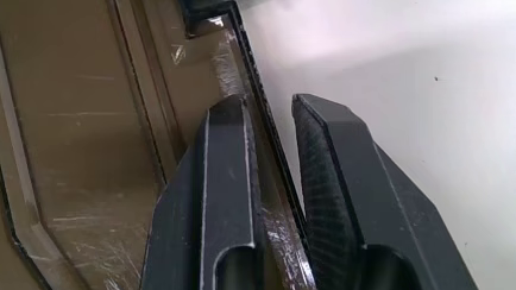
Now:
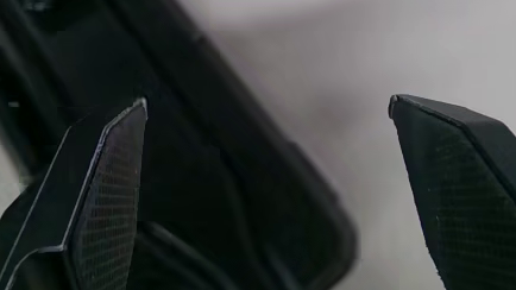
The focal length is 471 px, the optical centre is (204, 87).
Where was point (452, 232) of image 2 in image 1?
on the gripper
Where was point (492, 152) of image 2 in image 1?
on the gripper
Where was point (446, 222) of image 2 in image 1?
on the gripper
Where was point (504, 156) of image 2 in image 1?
on the gripper
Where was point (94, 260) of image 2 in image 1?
on the gripper
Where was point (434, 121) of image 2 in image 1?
on the gripper
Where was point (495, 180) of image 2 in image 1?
on the gripper
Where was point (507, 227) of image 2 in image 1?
on the gripper
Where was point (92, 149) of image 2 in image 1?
on the gripper
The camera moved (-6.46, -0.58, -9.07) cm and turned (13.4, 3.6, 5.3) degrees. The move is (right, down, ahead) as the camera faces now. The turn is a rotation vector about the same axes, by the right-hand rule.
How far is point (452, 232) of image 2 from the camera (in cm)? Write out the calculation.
In image 1: it moves with the camera, so can't triangulate
Estimated depth ≈ 7.7 cm
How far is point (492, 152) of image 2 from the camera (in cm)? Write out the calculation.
In image 1: it moves with the camera, so can't triangulate
Estimated depth ≈ 6.9 cm
